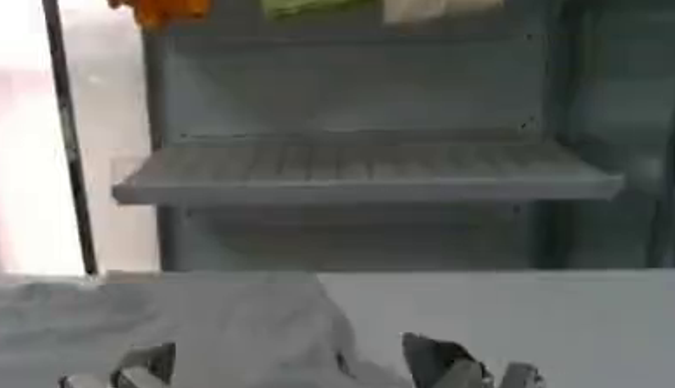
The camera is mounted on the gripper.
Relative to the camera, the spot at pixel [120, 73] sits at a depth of 1558 mm.
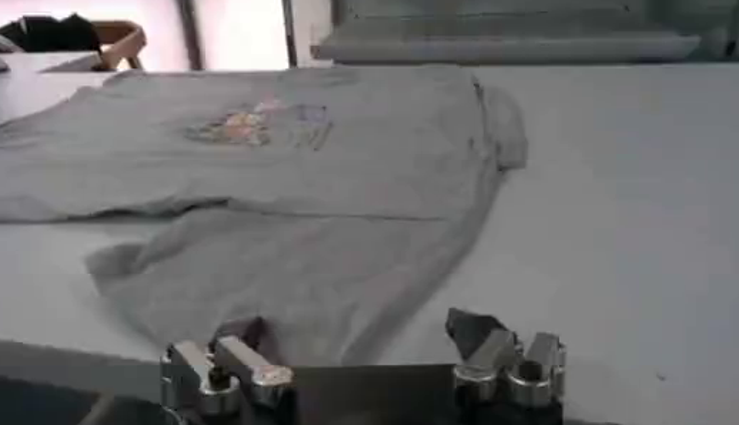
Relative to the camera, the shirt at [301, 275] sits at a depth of 263 mm.
